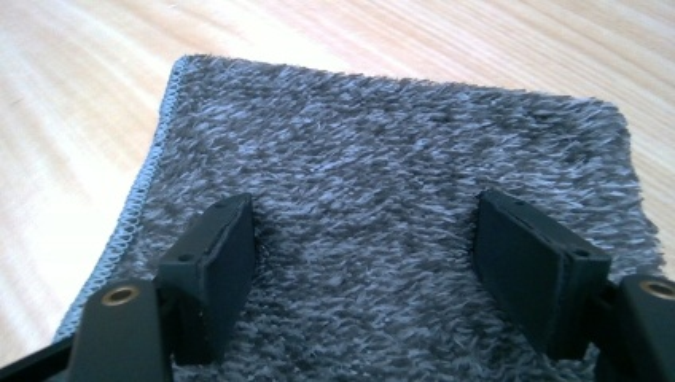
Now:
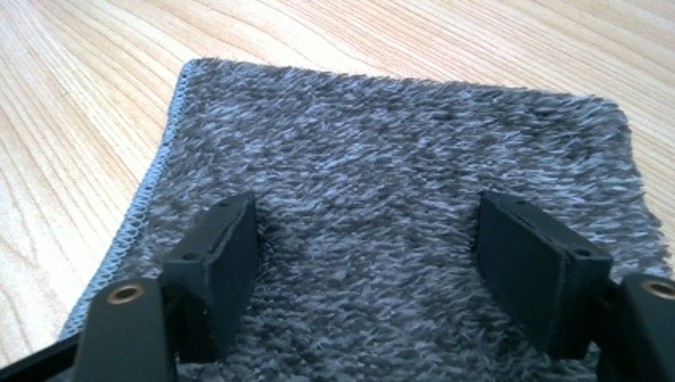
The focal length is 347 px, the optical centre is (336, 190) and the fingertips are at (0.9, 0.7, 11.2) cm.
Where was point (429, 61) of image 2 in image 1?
[401, 63]
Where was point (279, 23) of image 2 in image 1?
[246, 22]
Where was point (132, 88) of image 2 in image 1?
[89, 95]
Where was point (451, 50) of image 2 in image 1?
[424, 51]
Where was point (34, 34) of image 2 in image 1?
out of view
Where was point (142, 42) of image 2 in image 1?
[102, 43]
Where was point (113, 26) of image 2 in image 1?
[69, 25]
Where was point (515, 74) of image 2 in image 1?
[488, 77]
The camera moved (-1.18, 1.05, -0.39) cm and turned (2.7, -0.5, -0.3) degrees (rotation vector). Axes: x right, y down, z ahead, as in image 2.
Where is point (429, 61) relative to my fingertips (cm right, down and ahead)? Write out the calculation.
Match in image 1: (401, 63)
Lens distortion: small
Without the rotation = (401, 63) rotated by (-2.7, 0.5, 0.3) degrees = (404, 81)
Disparity in x = 404 - 429 = -25 px
Pixels from centre = 404 - 336 = 68 px
Depth = (focal length * move right - pixels from centre * move ahead) / disparity = (347 * (-1.18) - 68 * (-0.39)) / (-25) = (-409.46 - (-26.52)) / (-25) = -382.94 / (-25) = 15.3 cm
Right of the camera = (x - centre x) * depth / focal length = (429 - 336) * 15.3 / 347 = 4.1 cm
Down from the camera = (y - centre y) * depth / focal length = (61 - 190) * 15.3 / 347 = -5.7 cm
From the fingertips = (right, down, depth) - fingertips = (4.1, -5.7, 15.3) - (0.9, 0.7, 11.2) = (3.2, -6.4, 4.1) cm
If I closed now, would that point be between the fingertips? no
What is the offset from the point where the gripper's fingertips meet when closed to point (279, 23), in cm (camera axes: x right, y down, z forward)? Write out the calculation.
Match in image 1: (246, 22)
Lens distortion: small
Without the rotation = (246, 22) rotated by (-2.7, 0.5, 0.3) degrees = (252, 42)
Disparity in x = 252 - 279 = -27 px
Pixels from centre = 252 - 336 = -84 px
Depth = (focal length * move right - pixels from centre * move ahead) / disparity = (347 * (-1.18) - (-84) * (-0.39)) / (-27) = (-409.46 - 32.76) / (-27) = -442.22 / (-27) = 16.4 cm
Right of the camera = (x - centre x) * depth / focal length = (279 - 336) * 16.4 / 347 = -2.7 cm
Down from the camera = (y - centre y) * depth / focal length = (23 - 190) * 16.4 / 347 = -7.9 cm
From the fingertips = (right, down, depth) - fingertips = (-2.7, -7.9, 16.4) - (0.9, 0.7, 11.2) = (-3.6, -8.6, 5.2) cm
If I closed now, would that point be between the fingertips? no
